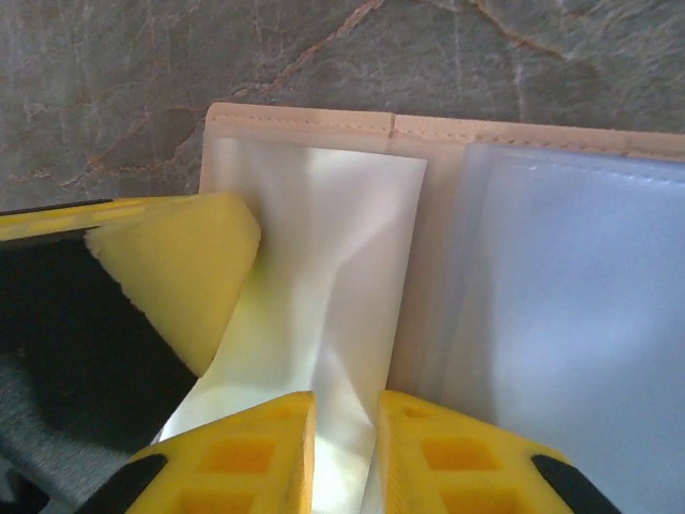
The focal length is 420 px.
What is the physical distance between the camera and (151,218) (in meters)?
0.079

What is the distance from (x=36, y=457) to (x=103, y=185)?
4.26 inches

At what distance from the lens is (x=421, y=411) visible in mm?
80

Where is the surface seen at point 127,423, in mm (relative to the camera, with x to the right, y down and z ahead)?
(-41, 32, 77)

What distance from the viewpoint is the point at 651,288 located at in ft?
0.222

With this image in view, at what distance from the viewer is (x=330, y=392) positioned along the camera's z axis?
0.105m

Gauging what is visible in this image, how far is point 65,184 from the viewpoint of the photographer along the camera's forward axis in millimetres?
168

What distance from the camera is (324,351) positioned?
0.105 m

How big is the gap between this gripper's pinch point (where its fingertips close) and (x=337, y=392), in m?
0.011

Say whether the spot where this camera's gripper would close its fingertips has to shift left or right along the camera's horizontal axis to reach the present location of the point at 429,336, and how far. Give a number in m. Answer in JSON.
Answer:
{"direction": "right", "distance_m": 0.018}

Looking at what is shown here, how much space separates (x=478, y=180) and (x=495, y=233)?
0.037 ft

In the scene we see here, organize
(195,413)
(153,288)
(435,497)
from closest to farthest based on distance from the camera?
(435,497), (153,288), (195,413)

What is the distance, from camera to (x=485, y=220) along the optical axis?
0.272 ft

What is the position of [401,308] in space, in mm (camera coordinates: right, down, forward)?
(12, 12, 93)

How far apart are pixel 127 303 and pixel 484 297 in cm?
6.7

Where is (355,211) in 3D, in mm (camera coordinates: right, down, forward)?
(2, -10, 97)

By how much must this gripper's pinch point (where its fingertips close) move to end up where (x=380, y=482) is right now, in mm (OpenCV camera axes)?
(7, 15, -3)

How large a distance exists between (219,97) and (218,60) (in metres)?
0.011

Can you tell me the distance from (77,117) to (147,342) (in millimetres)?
127

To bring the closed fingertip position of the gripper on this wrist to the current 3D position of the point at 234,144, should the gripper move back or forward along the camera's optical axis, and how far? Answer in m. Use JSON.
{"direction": "forward", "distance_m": 0.024}

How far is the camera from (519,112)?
79 mm

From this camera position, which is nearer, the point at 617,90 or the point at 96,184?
the point at 617,90

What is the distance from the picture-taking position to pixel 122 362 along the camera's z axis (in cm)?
7.5

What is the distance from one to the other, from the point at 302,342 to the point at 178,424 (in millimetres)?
62

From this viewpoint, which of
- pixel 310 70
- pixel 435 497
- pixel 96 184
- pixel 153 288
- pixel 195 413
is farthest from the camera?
pixel 96 184

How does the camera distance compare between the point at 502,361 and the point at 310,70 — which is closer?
the point at 502,361
